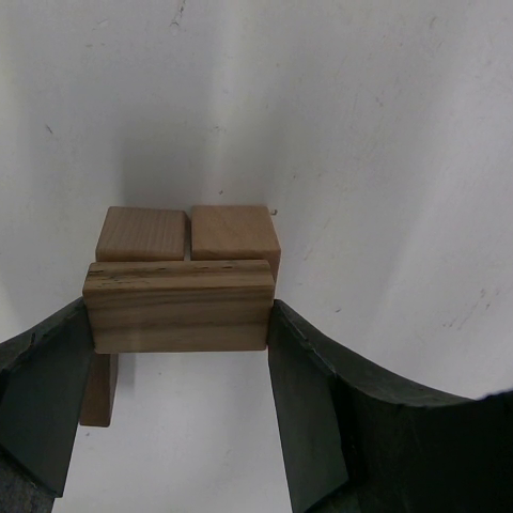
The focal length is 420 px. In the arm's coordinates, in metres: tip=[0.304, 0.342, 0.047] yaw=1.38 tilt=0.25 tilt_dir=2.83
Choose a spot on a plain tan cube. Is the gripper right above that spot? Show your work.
Plain tan cube: pixel (237, 232)
Going straight down, the gripper lands at: (180, 306)
Gap right in the image ≈ 0.020 m
Gap up in the image ≈ 0.022 m
Image right, in the arm's axes = (cos(yaw), sin(yaw)) = (cos(1.38), sin(1.38)) = (0.190, 0.982)
Image up, in the arm's axes = (-sin(yaw), cos(yaw)) = (-0.982, 0.190)
Move = gap right × image right + gap up × image up = 0.020 × (0.190, 0.982) + 0.022 × (-0.982, 0.190) = (-0.018, 0.024) m
New position = tip + move = (0.304, 0.342) + (-0.018, 0.024) = (0.286, 0.366) m
Distance to move = √((-0.018)² + 0.024²) = 0.030 m
Lined up (within 0.02 m)? 0.030 ≥ 0.02, so no
